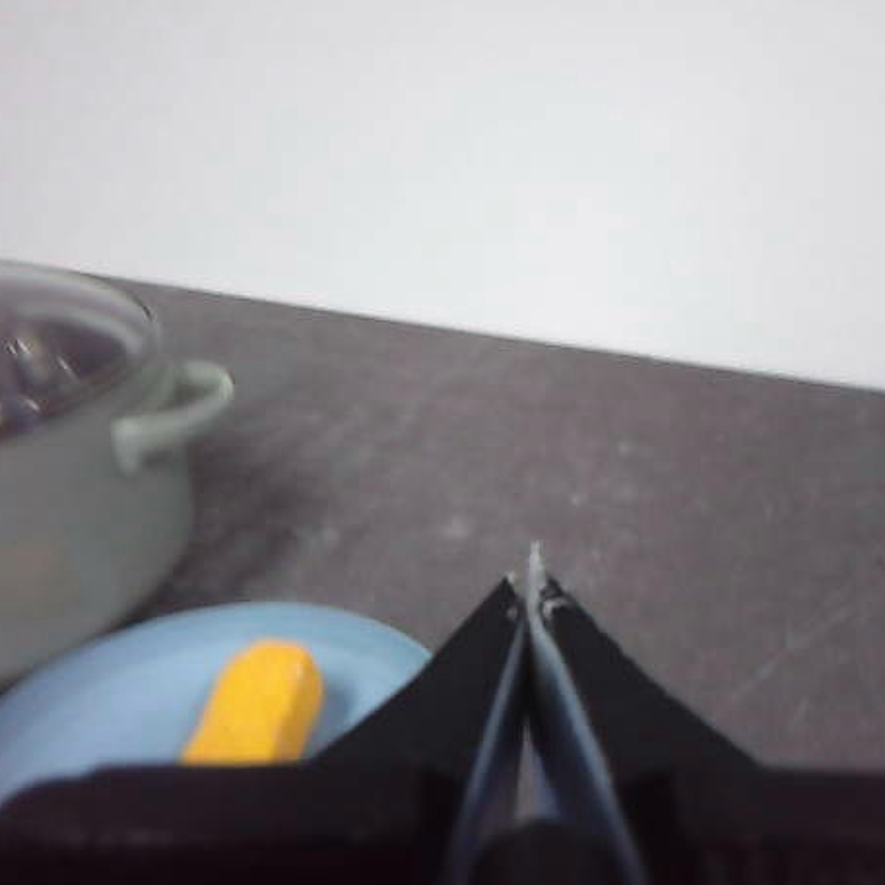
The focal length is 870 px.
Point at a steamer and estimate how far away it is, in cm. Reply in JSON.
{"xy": [12, 491], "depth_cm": 33.7}
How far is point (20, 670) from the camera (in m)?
0.360
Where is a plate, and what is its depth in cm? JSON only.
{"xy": [70, 724], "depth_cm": 36.3}
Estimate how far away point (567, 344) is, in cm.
83.5
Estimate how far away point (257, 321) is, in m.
0.835
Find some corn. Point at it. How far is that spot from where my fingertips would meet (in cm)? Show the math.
Where the fingertips would meet: at (529, 597), depth ≈ 13.4 cm
Corn: at (257, 703), depth ≈ 34.1 cm
Ahead = object depth − fingertip depth = 34.1 − 13.4 = 20.7 cm
Right of the fingertips ≈ -10.6 cm
Down from the fingertips ≈ 8.1 cm
Total distance = √(ahead² + right² + down²) = √(20.7² + (-10.6)² + 8.1²) = 24.6 cm
